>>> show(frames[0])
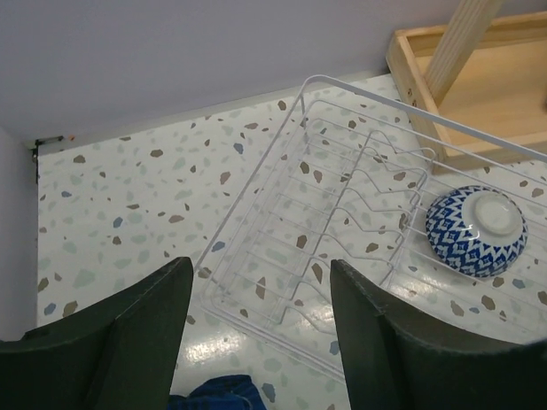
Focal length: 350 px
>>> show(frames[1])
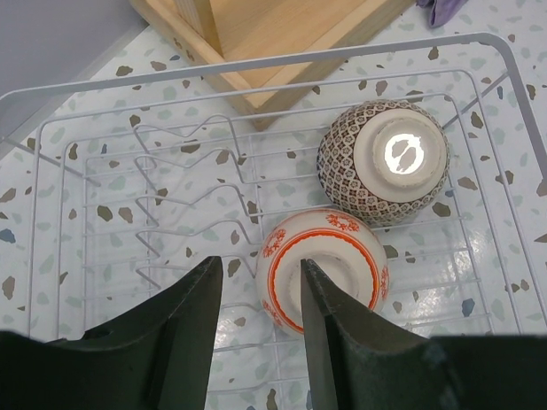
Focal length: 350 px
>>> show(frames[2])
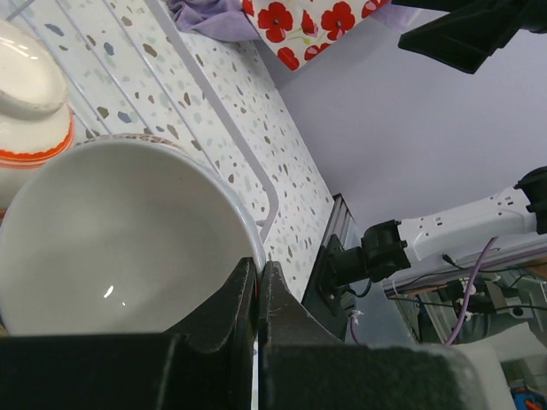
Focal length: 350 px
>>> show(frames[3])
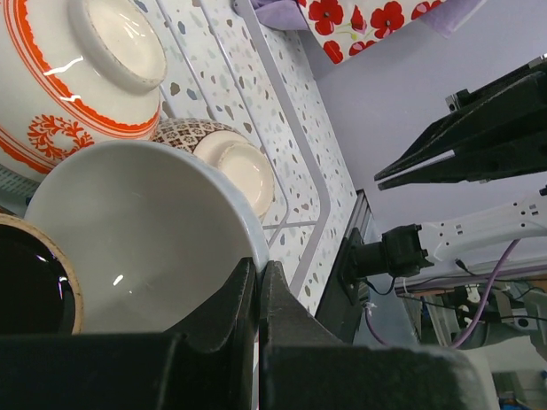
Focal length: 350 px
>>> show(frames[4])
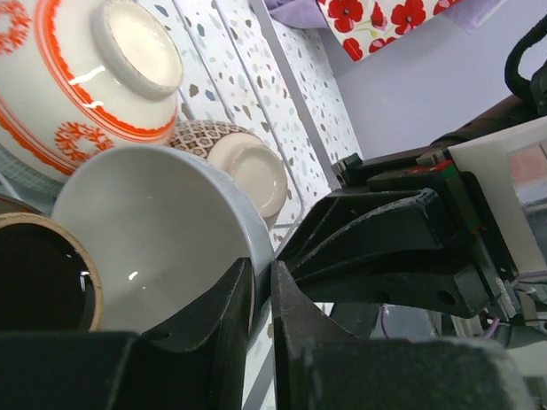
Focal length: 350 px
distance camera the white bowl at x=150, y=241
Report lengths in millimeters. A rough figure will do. In camera coordinates, the white bowl at x=150, y=241 has a depth of 176 millimeters.
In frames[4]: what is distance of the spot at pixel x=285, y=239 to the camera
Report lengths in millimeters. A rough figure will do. The photo places the spot at pixel x=285, y=239 at a depth of 430 millimeters.
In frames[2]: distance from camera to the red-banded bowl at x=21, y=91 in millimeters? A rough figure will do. The red-banded bowl at x=21, y=91 lies at roughly 160 millimeters from the camera.
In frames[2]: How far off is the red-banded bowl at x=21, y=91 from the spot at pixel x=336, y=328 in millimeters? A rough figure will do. Measured point to point, the spot at pixel x=336, y=328 and the red-banded bowl at x=21, y=91 are 548 millimeters apart.
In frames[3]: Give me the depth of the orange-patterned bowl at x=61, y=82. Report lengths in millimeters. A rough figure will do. The camera sees the orange-patterned bowl at x=61, y=82 at a depth of 147 millimeters.
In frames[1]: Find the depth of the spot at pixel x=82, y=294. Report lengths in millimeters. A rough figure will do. Relative to the camera, the spot at pixel x=82, y=294 sits at a depth of 340 millimeters.
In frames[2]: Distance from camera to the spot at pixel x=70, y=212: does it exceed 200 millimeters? No.
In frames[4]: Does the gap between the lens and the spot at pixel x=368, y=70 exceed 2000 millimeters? No.
